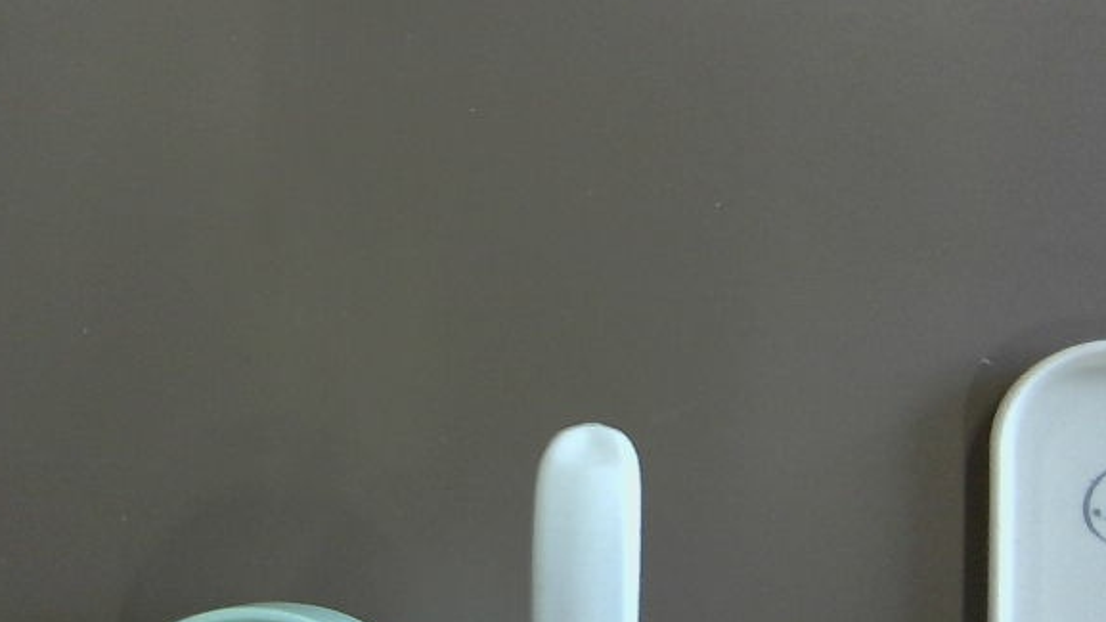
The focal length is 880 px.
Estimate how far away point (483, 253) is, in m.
0.319
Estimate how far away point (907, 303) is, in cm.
28.7
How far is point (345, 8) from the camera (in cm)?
33.7
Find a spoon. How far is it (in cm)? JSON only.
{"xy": [590, 584], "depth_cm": 14.2}
